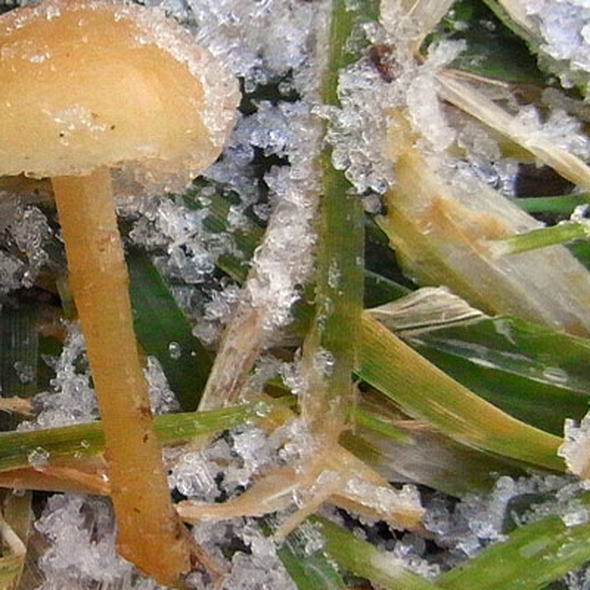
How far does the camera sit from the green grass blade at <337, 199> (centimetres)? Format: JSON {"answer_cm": 6.1}
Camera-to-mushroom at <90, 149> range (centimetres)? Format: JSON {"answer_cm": 4.9}
